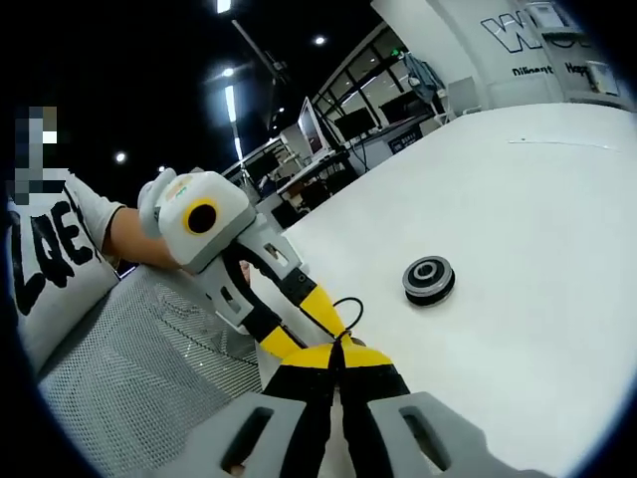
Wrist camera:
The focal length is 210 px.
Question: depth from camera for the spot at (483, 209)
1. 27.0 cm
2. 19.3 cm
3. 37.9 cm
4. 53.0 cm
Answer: 2. 19.3 cm

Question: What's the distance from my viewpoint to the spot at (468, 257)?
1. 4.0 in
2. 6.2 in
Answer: 2. 6.2 in

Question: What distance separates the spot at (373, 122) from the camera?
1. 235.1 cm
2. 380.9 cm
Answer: 1. 235.1 cm

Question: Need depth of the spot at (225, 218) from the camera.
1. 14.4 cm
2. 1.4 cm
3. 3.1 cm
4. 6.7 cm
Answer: 1. 14.4 cm

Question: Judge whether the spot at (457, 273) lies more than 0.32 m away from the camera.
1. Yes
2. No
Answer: 2. No

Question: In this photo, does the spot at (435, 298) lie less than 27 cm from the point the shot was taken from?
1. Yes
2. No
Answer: 1. Yes

